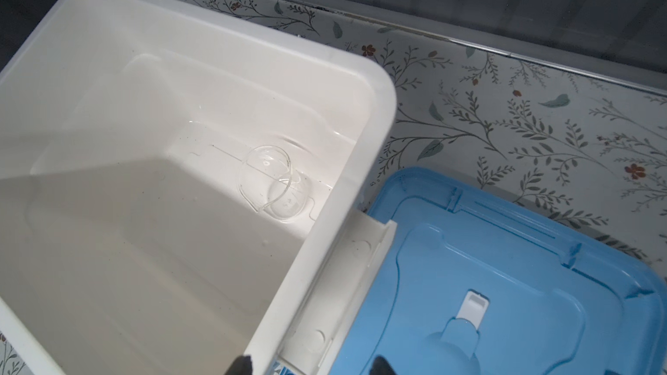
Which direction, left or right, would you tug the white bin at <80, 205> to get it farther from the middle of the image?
left
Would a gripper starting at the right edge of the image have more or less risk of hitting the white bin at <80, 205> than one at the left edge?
less
